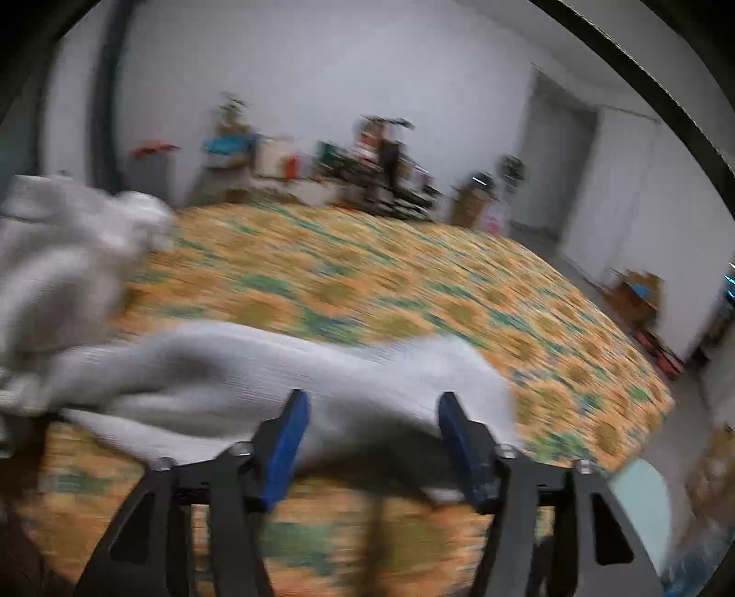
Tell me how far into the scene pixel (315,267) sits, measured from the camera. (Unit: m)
0.356 meters.
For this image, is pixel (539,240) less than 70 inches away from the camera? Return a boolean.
False
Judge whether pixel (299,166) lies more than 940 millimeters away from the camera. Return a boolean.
True
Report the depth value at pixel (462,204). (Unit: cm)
275.3 centimeters.
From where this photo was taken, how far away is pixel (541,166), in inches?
108.7 inches.
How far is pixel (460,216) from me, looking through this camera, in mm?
2796 millimeters.
